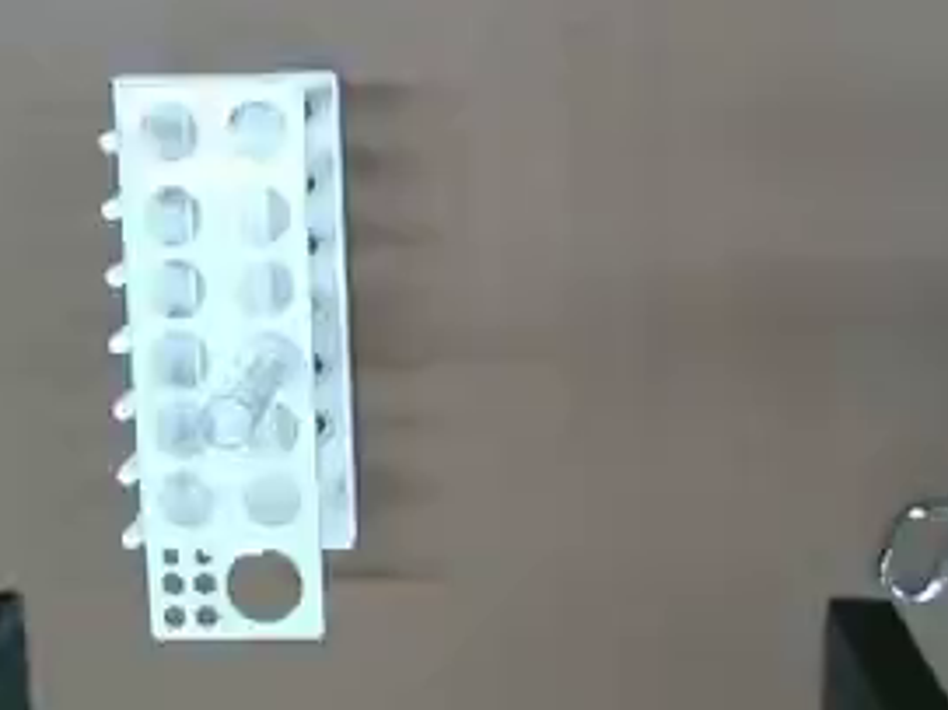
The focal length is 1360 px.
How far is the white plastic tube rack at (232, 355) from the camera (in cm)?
54.1
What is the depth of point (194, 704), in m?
0.646
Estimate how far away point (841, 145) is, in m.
0.605
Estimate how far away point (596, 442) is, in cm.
62.5
